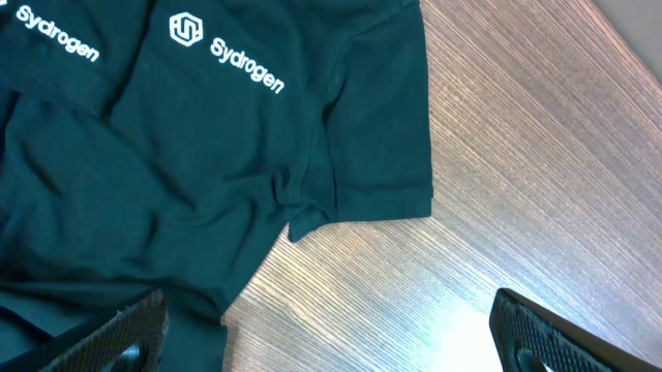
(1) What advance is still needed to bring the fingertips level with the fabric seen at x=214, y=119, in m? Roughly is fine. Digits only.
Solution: 0.17
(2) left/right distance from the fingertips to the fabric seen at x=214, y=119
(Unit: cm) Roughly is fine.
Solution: left by 8
